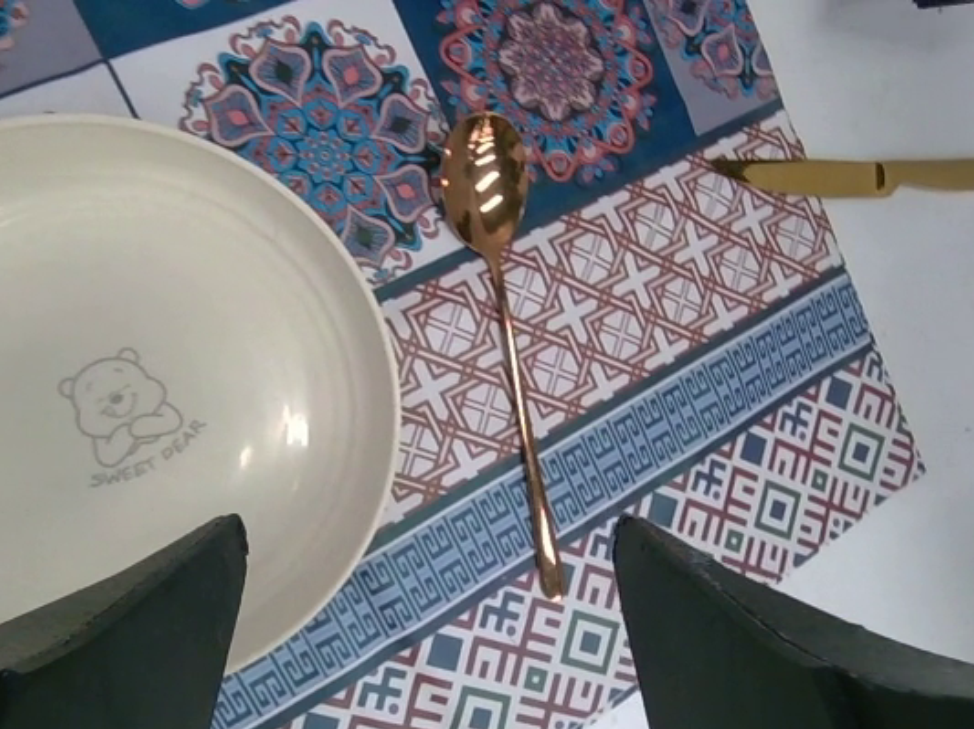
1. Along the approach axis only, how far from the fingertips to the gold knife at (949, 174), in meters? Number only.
0.284
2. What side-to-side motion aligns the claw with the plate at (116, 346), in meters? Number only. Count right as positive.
-0.118
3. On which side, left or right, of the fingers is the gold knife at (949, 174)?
right
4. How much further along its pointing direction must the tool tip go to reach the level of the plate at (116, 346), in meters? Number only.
0.117
